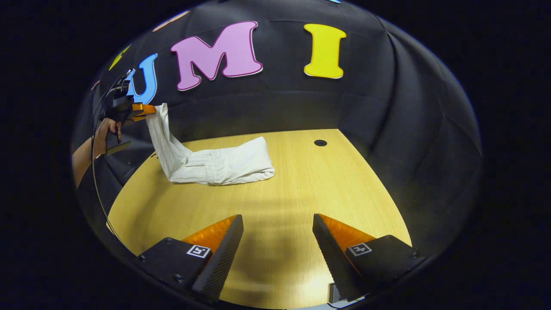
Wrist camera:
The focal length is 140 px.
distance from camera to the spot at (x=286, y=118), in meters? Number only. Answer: 0.595
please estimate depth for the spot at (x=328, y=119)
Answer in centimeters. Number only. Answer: 61.0
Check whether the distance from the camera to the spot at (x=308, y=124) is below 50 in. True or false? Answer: true
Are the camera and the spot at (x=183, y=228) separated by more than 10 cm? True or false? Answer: true
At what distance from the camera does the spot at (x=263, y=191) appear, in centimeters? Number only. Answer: 36.9
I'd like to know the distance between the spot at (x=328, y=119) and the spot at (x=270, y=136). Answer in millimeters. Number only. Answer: 296
